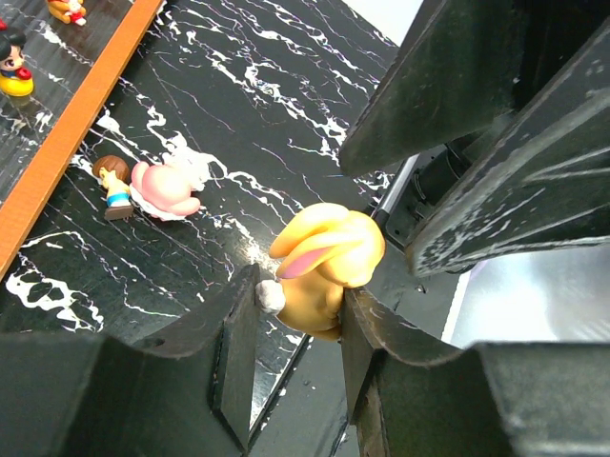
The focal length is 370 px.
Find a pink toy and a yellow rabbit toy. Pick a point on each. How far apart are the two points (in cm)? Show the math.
Pink toy: at (162, 189), depth ≈ 29.1 cm
Yellow rabbit toy: at (331, 245), depth ≈ 10.1 cm
Gap in the image plane ≈ 12.5 cm
Depth gap = 29.1 - 10.1 = 19.0 cm
Total distance = √(gap in the image plane² + depth gap²) = √(12.5² + 19.0²) = 22.7 cm
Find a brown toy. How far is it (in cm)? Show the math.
Location: (111, 168)
Edge pixels: (107, 156), (123, 217)
Size in pixels = √((123 - 107)² + (217 - 156)²) = 63 px
Real size ≈ 5.1 cm
Depth = focal length × real size / size in pixels = 370 × 5.1 / 63 = 30.0 cm
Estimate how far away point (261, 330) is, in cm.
30.8
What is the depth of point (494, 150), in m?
0.090
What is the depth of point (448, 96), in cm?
13.6
